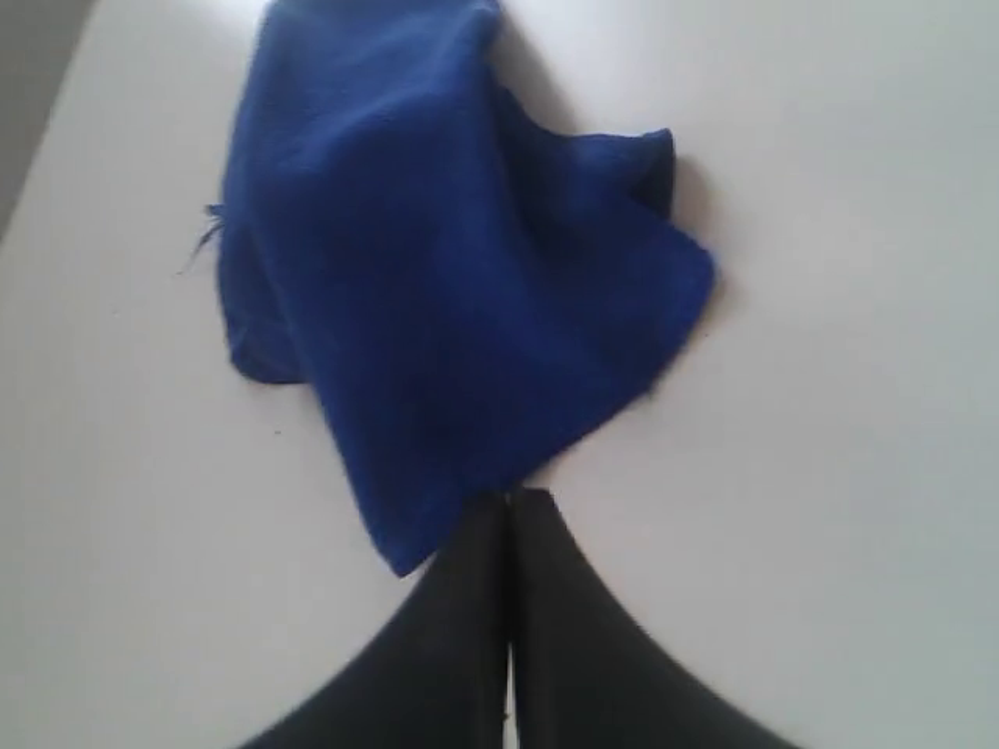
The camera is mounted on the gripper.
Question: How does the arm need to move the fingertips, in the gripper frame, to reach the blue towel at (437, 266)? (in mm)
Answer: left: 21, up: 5, forward: 147

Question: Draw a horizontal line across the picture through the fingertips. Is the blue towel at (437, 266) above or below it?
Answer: above

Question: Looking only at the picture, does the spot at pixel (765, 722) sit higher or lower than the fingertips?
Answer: lower

